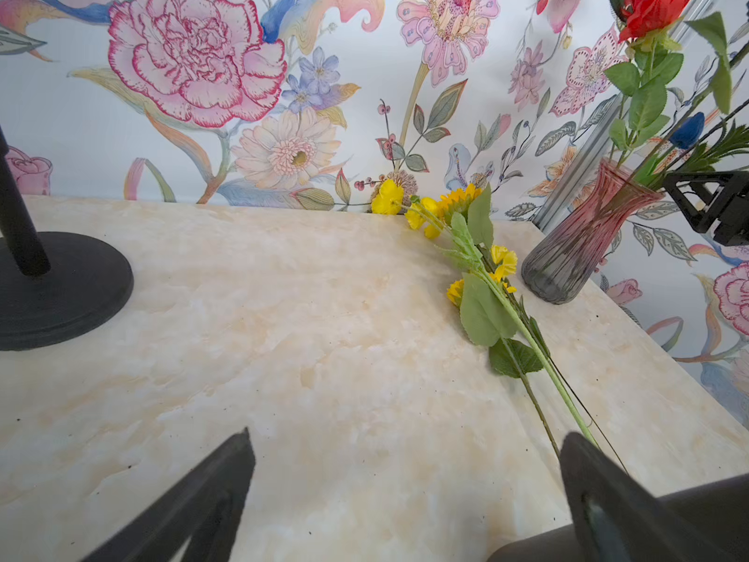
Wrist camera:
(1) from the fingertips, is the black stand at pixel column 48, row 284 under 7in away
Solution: no
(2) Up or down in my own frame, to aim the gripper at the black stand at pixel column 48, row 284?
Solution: down
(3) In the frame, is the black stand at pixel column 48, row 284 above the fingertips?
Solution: yes
